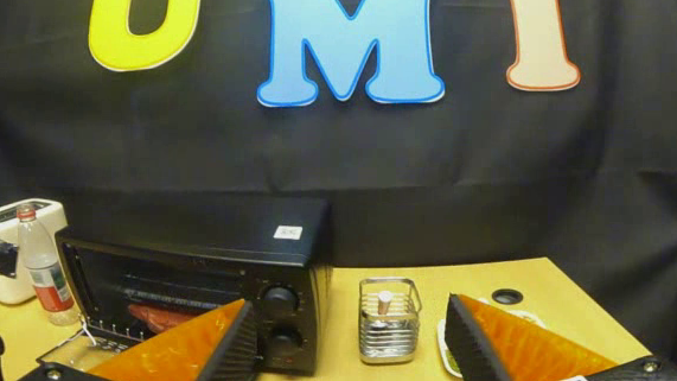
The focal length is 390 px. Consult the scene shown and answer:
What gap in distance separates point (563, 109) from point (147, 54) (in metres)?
0.829

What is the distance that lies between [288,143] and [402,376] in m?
0.480

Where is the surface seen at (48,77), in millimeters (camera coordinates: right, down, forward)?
(-696, -276, 669)

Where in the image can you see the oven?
(203, 281)

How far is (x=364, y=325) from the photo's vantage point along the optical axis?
0.436 m

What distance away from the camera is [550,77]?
0.608 meters

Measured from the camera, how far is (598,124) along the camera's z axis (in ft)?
2.032

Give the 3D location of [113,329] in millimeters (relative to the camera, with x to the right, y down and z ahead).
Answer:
(-285, 211, 395)

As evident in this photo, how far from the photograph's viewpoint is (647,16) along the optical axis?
52.4cm

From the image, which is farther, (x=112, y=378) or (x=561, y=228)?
(x=561, y=228)

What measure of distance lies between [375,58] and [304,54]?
5.08 inches

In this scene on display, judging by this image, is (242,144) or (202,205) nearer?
(202,205)

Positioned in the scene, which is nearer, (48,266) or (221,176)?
(48,266)

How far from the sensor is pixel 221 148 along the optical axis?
27.21 inches

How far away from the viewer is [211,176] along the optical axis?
2.313ft

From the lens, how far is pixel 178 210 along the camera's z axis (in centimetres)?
49.8

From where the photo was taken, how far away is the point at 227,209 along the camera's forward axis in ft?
1.676

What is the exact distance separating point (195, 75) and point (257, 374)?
588mm
